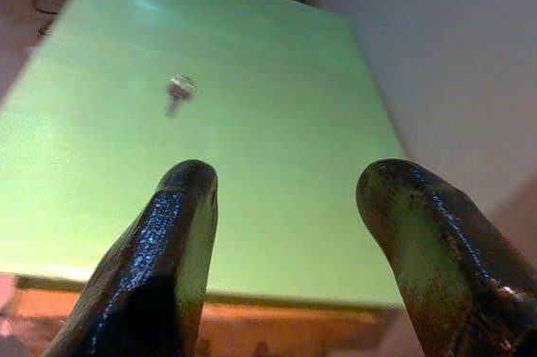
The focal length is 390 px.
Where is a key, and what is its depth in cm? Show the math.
Pixel: (177, 93)
Edge pixels: (167, 95), (191, 96)
Span in the image = √((191 - 167)² + (96 - 95)²) = 24 px
Physical span ≈ 2.5 cm
Distance from the camera = focal length · physical span / span in the image = 390 · 2.5 / 24 = 40.6 cm
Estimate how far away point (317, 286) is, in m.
0.318
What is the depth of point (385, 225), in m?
0.091
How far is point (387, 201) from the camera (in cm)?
8.9
